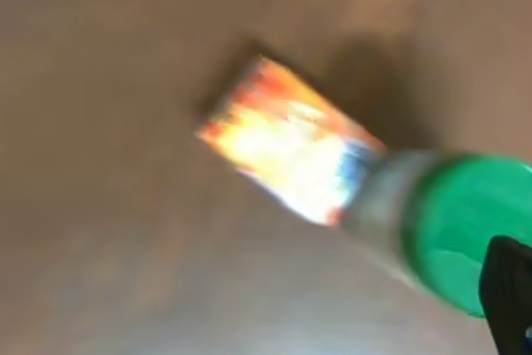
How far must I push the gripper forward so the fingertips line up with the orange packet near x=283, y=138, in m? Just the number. 0.16
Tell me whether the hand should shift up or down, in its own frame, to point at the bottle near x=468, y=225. down
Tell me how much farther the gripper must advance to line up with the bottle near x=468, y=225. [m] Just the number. 0.10
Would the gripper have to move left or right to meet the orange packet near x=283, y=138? right
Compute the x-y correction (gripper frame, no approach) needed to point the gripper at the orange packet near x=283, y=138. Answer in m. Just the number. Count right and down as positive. (0.04, 0.05)
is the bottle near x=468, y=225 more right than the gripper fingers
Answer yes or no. Yes
